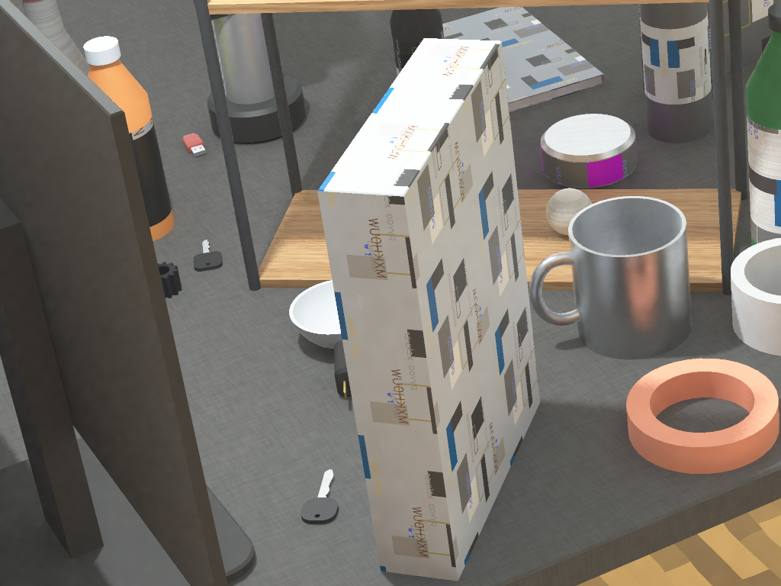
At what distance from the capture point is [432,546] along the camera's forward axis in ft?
4.58

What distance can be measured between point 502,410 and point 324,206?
278 mm

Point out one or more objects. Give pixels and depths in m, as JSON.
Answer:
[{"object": "mug", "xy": [625, 287], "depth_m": 1.567}]

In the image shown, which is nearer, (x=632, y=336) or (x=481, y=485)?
(x=481, y=485)

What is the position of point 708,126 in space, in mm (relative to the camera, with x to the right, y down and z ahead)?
(290, -152, 1885)

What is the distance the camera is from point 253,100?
1.98 m

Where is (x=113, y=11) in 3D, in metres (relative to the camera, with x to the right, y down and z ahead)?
(-0.309, -0.314, 2.294)

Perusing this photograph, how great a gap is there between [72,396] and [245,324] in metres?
0.34

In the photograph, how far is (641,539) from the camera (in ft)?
4.72

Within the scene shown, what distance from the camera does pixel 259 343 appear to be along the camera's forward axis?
1.69 m

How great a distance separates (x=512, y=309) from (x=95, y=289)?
14.87 inches

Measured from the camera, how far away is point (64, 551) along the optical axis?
1474 mm

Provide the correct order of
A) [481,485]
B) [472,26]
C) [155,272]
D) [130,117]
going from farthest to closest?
[472,26]
[130,117]
[481,485]
[155,272]

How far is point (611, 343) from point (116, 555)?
0.42m

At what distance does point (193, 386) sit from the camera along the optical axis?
1648mm

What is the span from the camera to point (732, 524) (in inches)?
105.11

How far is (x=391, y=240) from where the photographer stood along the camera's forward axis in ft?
4.15

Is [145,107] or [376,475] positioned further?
[145,107]
